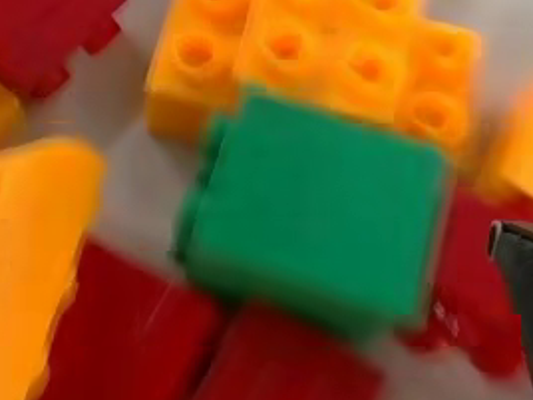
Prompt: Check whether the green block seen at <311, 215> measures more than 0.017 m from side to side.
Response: Yep.

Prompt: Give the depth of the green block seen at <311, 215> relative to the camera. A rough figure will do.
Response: The depth of the green block seen at <311, 215> is 13 cm.

